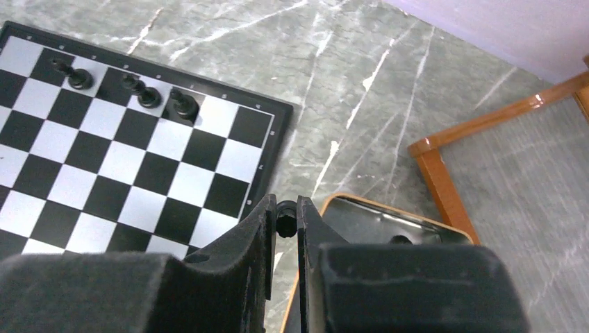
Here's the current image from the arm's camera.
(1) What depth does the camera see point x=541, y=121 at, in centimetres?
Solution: 29.3
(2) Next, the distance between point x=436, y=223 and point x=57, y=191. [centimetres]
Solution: 30.9
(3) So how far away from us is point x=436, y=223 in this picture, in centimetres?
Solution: 22.4
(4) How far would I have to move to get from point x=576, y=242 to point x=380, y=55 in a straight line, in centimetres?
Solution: 25.1
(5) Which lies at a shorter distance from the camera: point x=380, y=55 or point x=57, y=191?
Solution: point x=57, y=191
